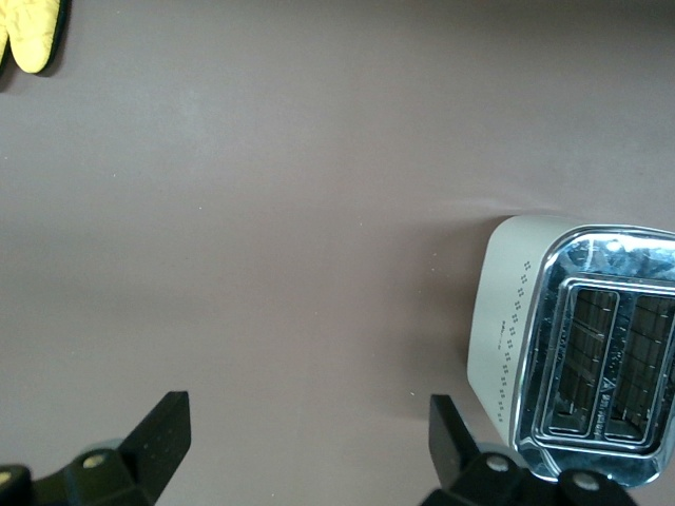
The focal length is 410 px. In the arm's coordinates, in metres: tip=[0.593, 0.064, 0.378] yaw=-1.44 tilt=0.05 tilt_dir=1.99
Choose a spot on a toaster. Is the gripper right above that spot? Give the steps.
Toaster: at (574, 354)
Spot straight below the gripper: (342, 262)
Offset right in the image ~ 0.235 m
Offset up in the image ~ -0.075 m
Image right, in the arm's axes = (cos(yaw), sin(yaw)) = (cos(-1.44), sin(-1.44)) = (0.130, -0.991)
Image up, in the arm's axes = (-sin(yaw), cos(yaw)) = (0.991, 0.130)
Move = offset right * image right + offset up * image up = 0.235 * (0.130, -0.991) + (-0.075) * (0.991, 0.130) = (-0.044, -0.243) m
Goal = tip + move = (0.593, 0.064) + (-0.044, -0.243) = (0.549, -0.179) m
Distance to move = sqrt((-0.044)**2 + (-0.243)**2) = 0.247 m
Lined up (within 0.02 m)? 0.247 >= 0.02, so no
